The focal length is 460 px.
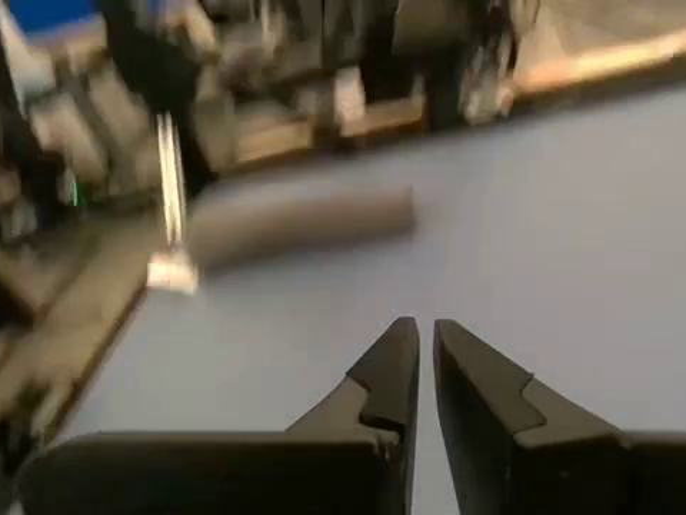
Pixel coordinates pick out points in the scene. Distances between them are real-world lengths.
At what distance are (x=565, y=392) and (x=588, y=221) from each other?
0.224 m

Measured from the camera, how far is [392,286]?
1.478 ft

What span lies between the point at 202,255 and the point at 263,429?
26.6cm

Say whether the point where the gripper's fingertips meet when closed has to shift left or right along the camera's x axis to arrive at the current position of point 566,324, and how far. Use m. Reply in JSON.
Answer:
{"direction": "right", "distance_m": 0.156}

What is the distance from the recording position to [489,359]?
8.0 centimetres

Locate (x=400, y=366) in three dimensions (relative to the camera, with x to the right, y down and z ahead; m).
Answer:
(0.010, 0.018, 0.077)

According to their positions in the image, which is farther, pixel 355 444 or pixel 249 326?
pixel 249 326

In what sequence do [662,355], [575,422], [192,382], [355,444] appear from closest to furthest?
1. [355,444]
2. [575,422]
3. [662,355]
4. [192,382]

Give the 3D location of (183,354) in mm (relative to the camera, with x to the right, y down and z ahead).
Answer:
(-151, 92, 453)

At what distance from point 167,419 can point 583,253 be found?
390mm

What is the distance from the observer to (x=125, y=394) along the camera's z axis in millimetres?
425

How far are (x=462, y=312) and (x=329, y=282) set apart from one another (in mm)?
153

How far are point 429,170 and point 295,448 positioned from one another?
2.113ft

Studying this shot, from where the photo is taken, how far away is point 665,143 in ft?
1.768

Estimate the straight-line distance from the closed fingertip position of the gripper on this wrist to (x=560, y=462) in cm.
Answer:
5.9

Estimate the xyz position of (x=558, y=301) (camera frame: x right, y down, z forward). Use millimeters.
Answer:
(179, 36, 371)

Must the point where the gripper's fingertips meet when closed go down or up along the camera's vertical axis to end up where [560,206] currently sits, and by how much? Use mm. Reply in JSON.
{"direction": "up", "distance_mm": 74}

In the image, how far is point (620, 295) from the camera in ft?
1.172

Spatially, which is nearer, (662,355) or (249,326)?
(662,355)

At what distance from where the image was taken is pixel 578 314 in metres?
0.353

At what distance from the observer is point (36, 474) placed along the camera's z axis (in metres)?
0.037

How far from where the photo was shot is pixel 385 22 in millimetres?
296

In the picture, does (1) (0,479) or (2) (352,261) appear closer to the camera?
(1) (0,479)

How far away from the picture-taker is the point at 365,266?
0.493 m

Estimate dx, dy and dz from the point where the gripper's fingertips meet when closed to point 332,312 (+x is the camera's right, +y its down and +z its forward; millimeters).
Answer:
(-28, 33, 334)

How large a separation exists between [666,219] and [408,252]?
254 millimetres

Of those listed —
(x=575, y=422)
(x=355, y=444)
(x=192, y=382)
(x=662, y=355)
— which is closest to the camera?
(x=355, y=444)
